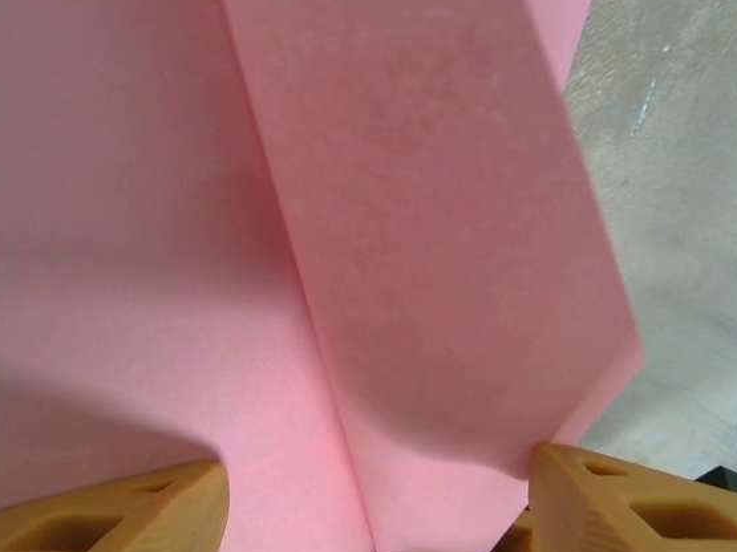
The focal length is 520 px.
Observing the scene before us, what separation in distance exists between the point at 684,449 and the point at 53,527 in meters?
0.334

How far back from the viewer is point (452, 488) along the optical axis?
10.6 centimetres

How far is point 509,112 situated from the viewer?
0.079 meters

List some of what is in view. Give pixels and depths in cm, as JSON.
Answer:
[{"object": "worktop", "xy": [701, 165], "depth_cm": 14.6}]

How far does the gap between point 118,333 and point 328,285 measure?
32 mm

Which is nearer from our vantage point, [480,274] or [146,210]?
[146,210]

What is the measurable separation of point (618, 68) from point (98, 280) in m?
0.103

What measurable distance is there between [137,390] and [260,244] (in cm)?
2.8

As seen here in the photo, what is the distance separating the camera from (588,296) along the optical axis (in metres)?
0.094

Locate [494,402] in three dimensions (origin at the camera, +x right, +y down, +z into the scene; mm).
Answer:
(23, 23, 94)

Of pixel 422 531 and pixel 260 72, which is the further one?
pixel 422 531

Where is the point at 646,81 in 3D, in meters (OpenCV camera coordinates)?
(0.060, -0.042, 0.112)

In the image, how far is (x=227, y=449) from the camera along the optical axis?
0.296ft

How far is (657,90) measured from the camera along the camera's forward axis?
0.116m

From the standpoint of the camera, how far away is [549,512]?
83 millimetres

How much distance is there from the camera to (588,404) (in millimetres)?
101

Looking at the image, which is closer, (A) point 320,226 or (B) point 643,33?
(A) point 320,226

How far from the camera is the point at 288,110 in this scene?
0.223 feet
